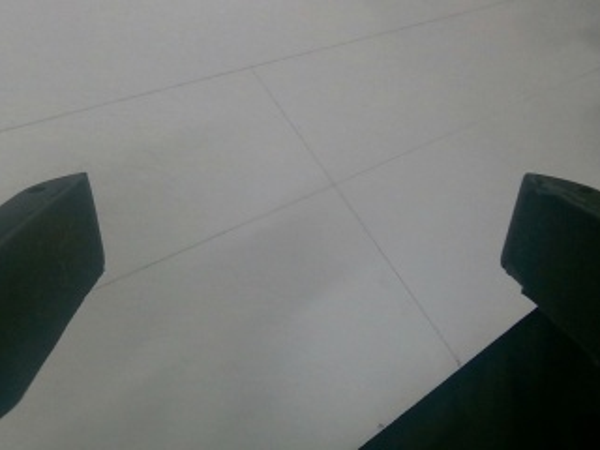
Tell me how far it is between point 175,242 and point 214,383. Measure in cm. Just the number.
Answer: 6.4
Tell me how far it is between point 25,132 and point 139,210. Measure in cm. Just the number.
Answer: 6.9
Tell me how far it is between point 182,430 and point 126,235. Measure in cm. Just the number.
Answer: 8.5
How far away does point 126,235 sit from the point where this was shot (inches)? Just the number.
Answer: 7.0
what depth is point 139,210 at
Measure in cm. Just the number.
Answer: 18.6
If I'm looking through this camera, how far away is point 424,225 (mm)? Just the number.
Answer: 226
